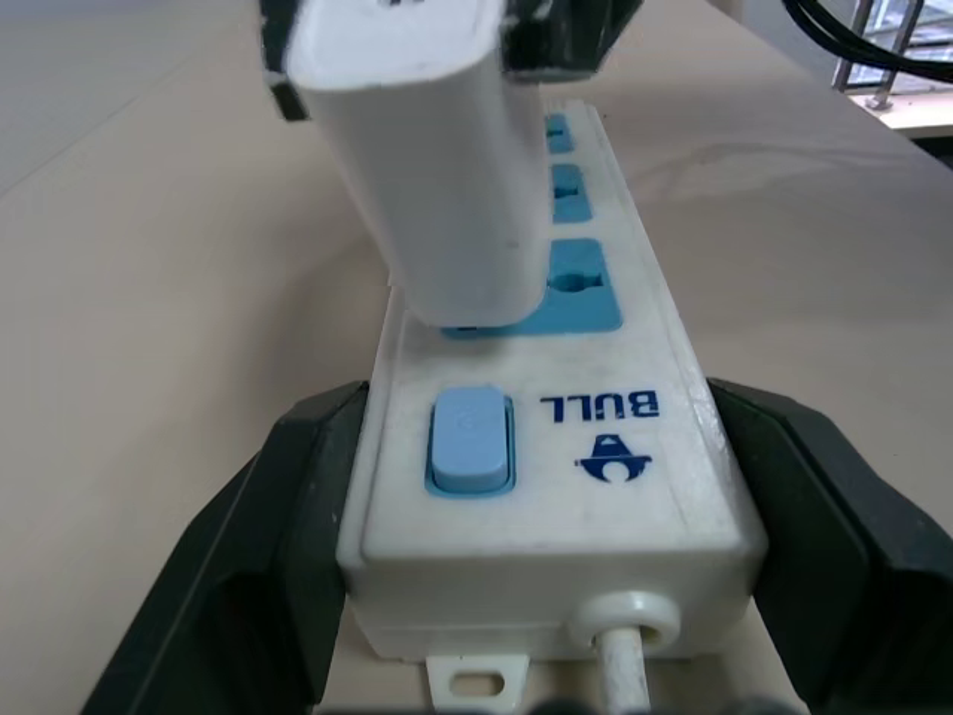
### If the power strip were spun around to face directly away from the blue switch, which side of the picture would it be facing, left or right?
right

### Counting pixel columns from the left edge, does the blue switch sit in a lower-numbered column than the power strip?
yes

